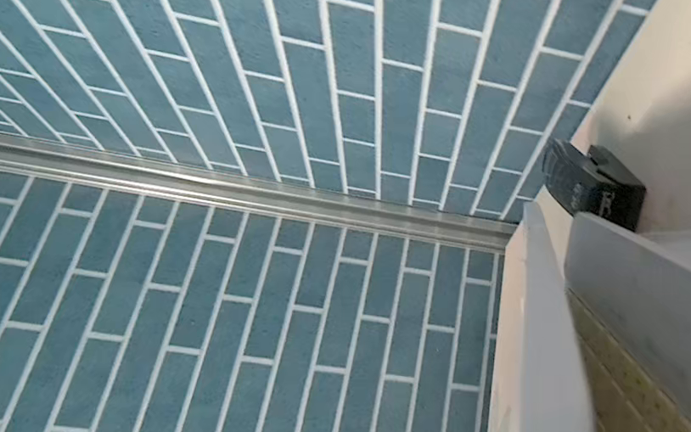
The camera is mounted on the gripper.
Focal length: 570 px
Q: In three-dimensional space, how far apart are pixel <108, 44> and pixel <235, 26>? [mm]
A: 138 mm
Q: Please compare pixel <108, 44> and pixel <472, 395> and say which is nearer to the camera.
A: pixel <108, 44>
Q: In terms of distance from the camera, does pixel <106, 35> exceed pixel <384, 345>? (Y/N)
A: N
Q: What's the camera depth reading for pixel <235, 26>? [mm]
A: 503 mm
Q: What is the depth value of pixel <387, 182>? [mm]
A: 712 mm
